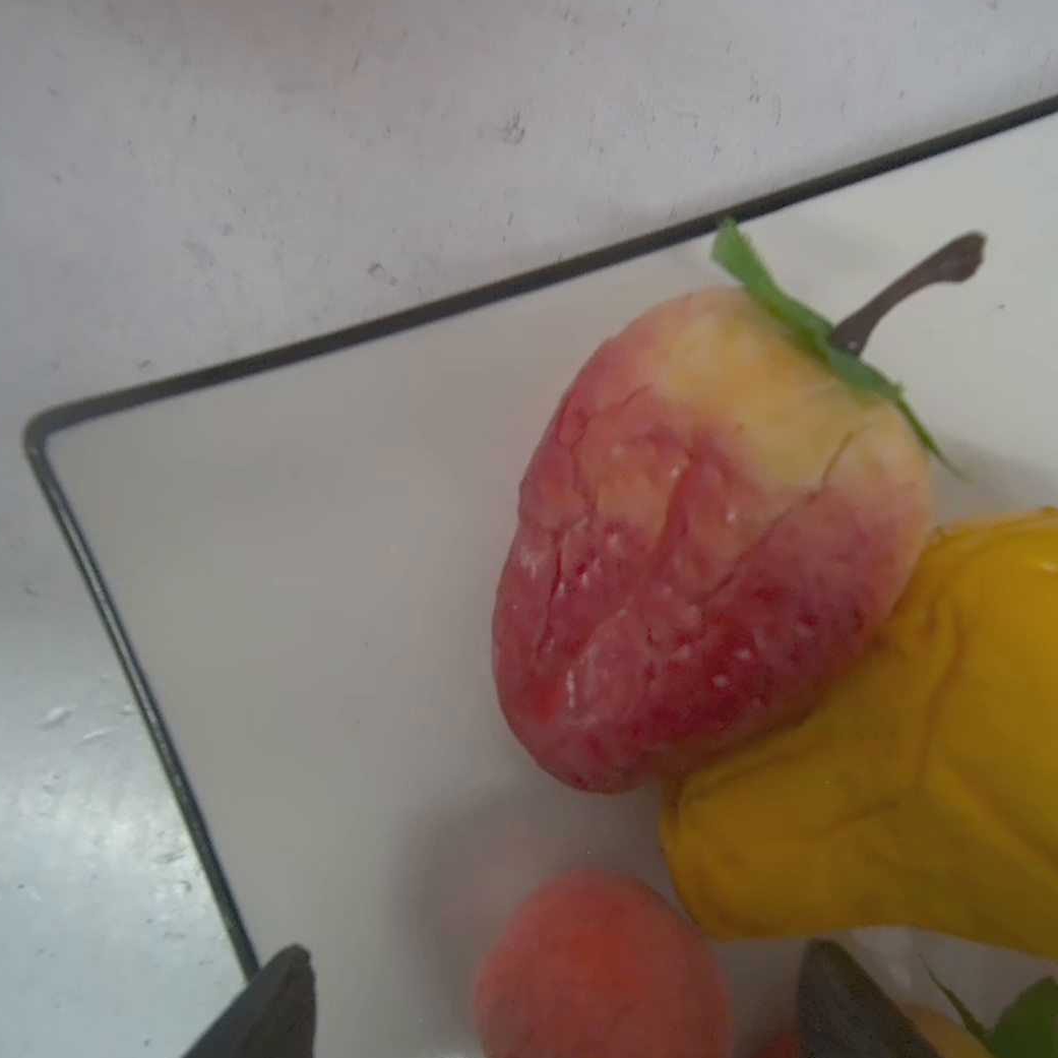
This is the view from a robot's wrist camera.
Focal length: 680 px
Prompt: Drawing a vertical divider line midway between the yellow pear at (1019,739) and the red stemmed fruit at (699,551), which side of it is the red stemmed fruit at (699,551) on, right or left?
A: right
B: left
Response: B

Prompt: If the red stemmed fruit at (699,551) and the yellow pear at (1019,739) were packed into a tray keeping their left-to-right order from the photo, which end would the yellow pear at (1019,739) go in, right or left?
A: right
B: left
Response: A

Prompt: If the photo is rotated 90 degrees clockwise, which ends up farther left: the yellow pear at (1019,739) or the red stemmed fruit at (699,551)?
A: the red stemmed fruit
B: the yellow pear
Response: B

